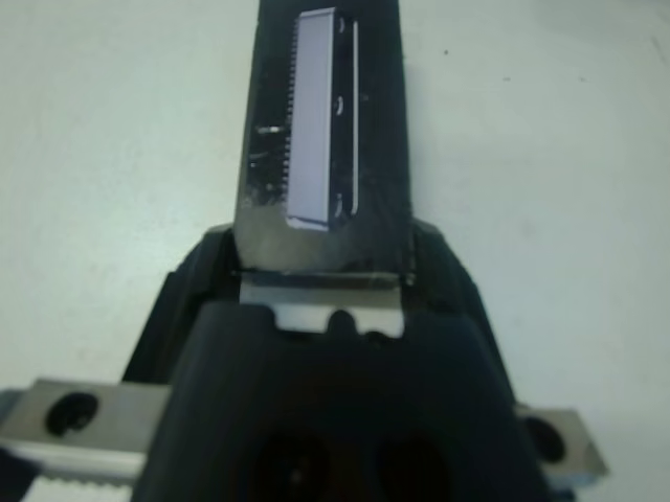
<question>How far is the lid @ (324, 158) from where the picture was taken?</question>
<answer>0.095 metres</answer>
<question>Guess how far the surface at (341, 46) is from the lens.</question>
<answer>0.105 metres</answer>
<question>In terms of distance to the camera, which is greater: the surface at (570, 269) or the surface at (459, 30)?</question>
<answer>the surface at (459, 30)</answer>
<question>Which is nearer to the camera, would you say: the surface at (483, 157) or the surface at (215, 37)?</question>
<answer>the surface at (483, 157)</answer>
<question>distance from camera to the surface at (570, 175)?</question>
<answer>0.118 metres</answer>
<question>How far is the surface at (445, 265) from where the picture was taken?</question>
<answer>0.083 metres</answer>
